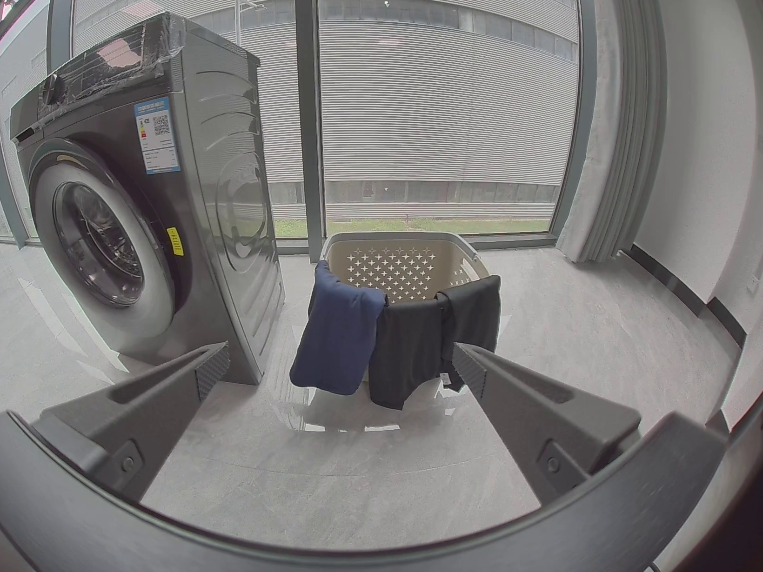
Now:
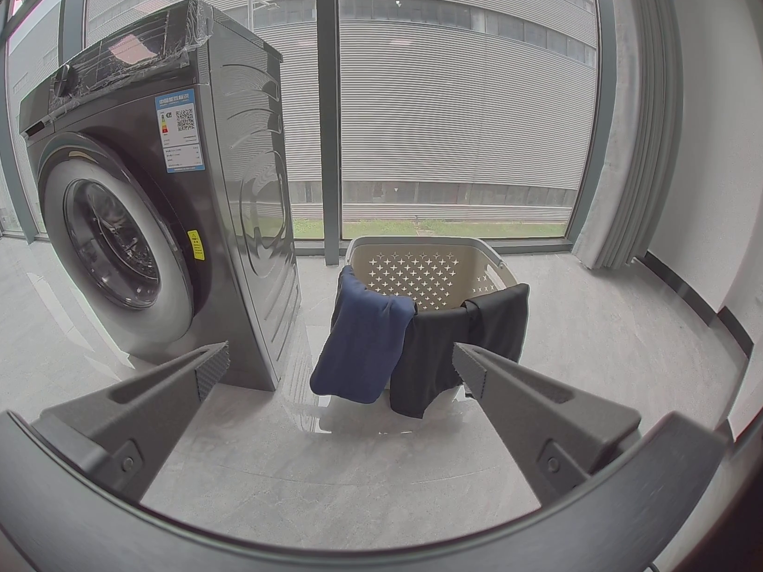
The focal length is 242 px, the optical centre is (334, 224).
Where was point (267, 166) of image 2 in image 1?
[243, 168]
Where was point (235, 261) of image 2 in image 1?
[213, 259]
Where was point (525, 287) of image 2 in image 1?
[497, 278]
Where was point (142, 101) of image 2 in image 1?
[123, 108]
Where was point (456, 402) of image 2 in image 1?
[437, 395]
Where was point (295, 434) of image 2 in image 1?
[278, 427]
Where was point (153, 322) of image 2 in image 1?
[139, 319]
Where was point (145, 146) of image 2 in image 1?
[128, 151]
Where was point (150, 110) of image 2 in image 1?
[132, 116]
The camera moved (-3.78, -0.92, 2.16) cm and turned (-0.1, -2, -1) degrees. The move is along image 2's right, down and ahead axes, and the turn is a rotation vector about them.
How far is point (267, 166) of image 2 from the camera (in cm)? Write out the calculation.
In image 1: (243, 168)
Lens distortion: small
Corrected for the turn = (243, 168) rotated by (0.1, 2, 1) degrees = (253, 167)
Shift in x = 253 - 267 = -14 px
Pixels from centre = 253 - 334 = -81 px
Depth = (focal length * move right - pixels from centre * move ahead) / shift = (242 * (-3.78) - (-81) * 2.16) / (-14) = (-914.76 - (-174.96)) / (-14) = -739.8 / (-14) = 52.8 cm
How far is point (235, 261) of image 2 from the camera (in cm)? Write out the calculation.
In image 1: (213, 259)
Lens distortion: too large to triangulate
Depth by eye ≈ 38.3 cm
